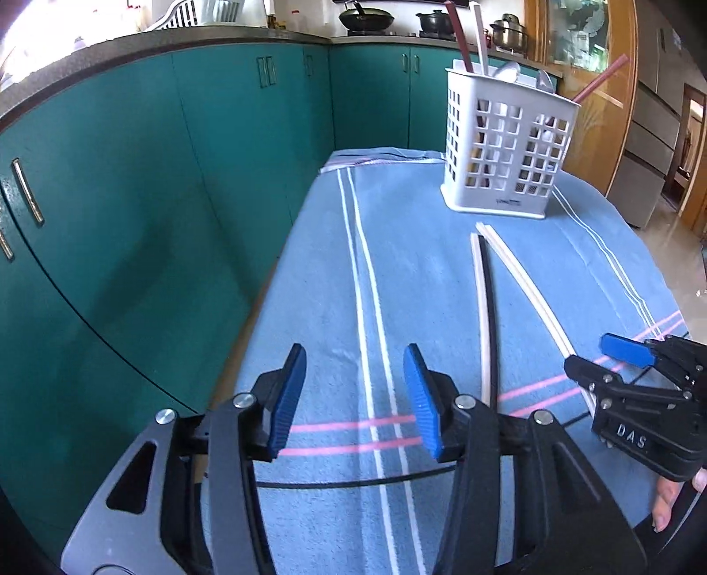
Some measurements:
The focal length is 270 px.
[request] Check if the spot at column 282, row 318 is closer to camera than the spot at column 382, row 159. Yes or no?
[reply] yes
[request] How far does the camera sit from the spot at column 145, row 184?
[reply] 336 millimeters
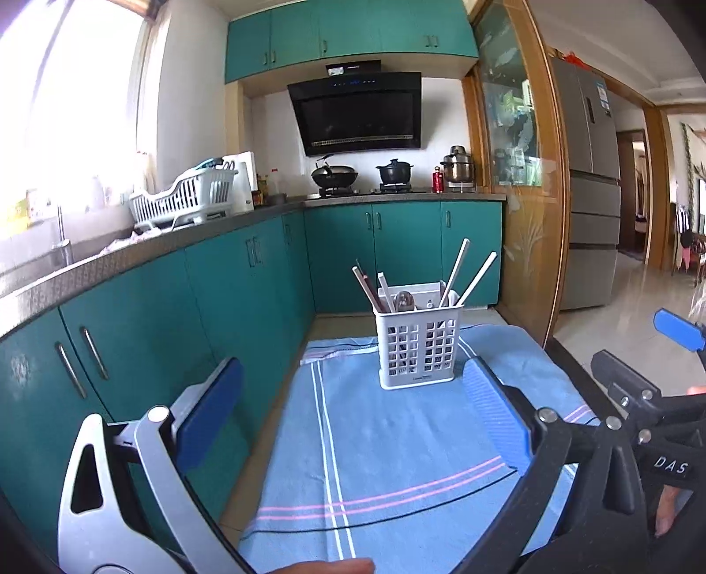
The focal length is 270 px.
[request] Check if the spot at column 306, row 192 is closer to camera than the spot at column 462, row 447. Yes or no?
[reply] no
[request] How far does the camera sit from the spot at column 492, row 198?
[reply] 1513 millimeters
